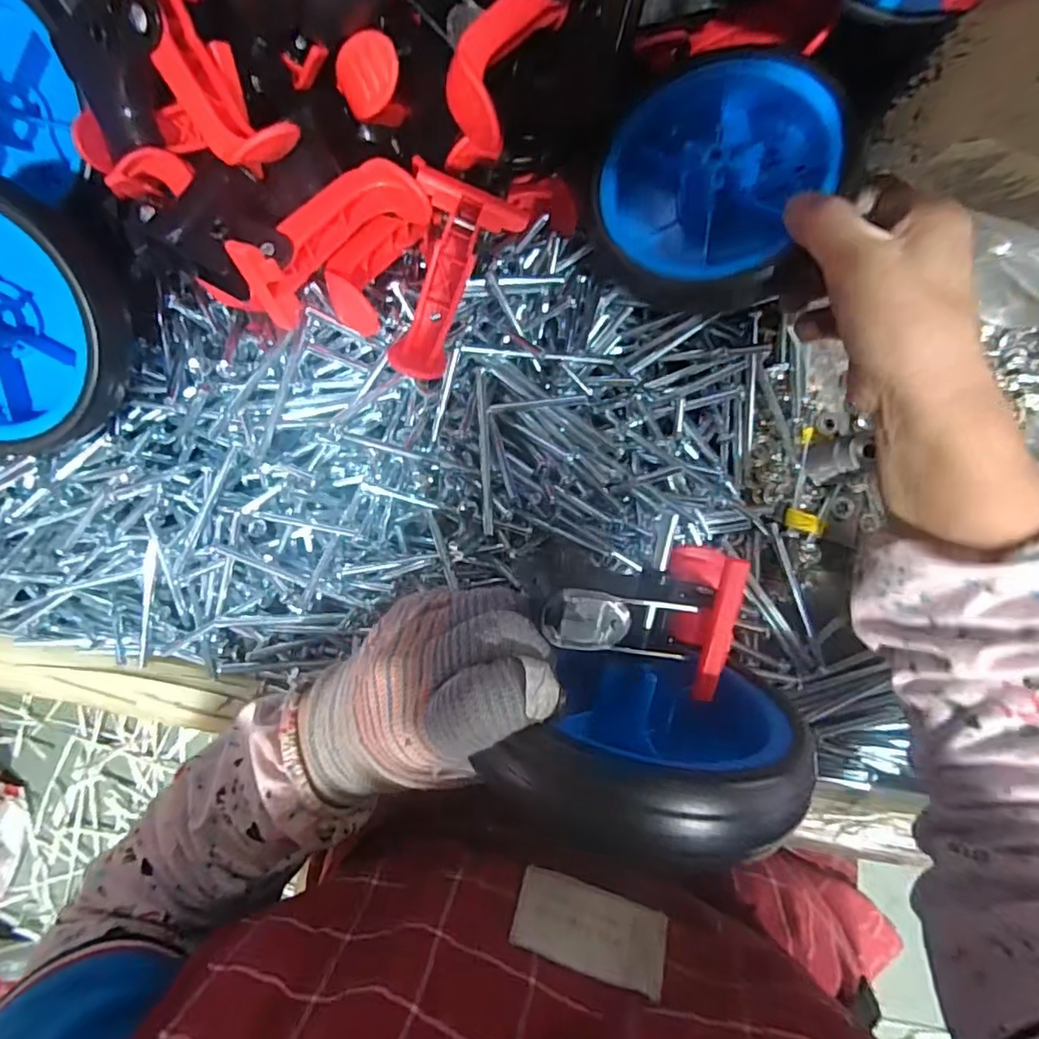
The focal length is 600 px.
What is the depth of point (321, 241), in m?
0.278
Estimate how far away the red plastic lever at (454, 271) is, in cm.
30.4
